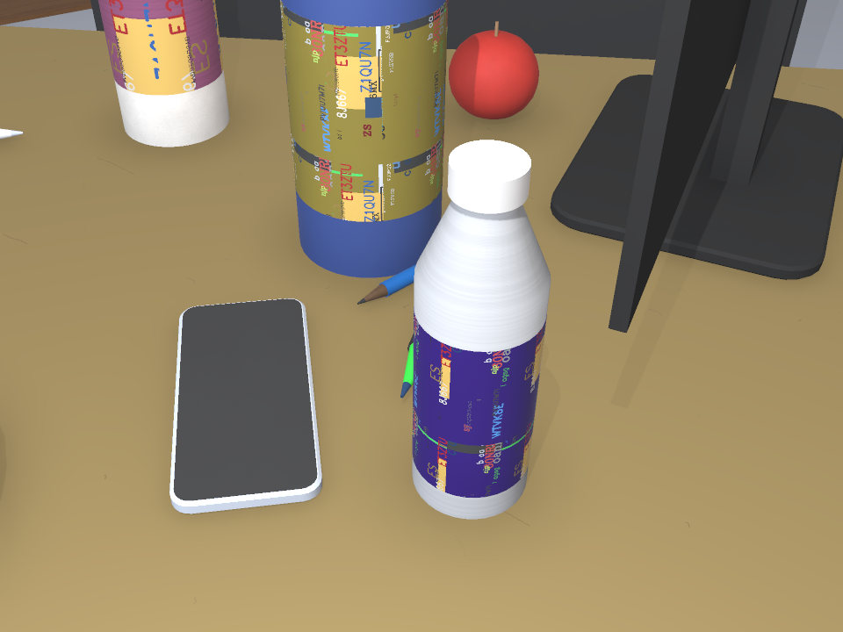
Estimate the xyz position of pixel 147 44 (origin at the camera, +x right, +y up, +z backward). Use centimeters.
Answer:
(-17.9, 17.8, -64.4)

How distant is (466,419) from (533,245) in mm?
80

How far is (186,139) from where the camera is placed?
69.2 cm

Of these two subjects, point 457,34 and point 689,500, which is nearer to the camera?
point 689,500

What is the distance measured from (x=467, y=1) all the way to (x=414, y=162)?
0.65 metres

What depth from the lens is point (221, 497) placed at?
44.1 cm

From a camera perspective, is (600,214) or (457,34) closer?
(600,214)

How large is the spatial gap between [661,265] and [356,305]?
0.19 m

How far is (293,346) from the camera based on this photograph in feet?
1.71

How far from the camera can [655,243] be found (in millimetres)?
431

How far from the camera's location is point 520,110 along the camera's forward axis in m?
0.71

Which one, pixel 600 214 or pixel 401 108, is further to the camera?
pixel 600 214

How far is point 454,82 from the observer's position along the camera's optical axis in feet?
2.32

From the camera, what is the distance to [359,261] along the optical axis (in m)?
0.57

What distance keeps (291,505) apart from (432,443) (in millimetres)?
76

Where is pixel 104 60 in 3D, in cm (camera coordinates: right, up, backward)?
(-25.8, 20.8, -79.8)

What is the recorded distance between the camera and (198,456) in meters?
0.46
